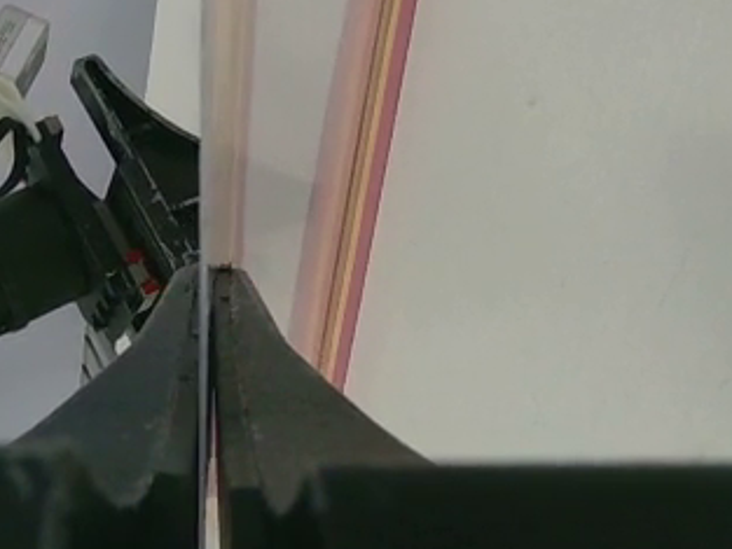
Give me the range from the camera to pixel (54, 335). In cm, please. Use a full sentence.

Along the camera's viewing axis, pixel (54, 335) is 81.1 cm out.

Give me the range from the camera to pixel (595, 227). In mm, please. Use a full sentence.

The estimated depth of pixel (595, 227) from the camera is 283 mm.

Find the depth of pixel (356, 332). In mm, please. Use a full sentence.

From the viewpoint of this photo, pixel (356, 332) is 404 mm away.

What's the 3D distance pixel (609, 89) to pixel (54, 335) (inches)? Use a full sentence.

Measured in 3D, the distance from pixel (609, 89) to pixel (54, 335) is 25.6 in.

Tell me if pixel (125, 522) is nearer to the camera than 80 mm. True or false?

true

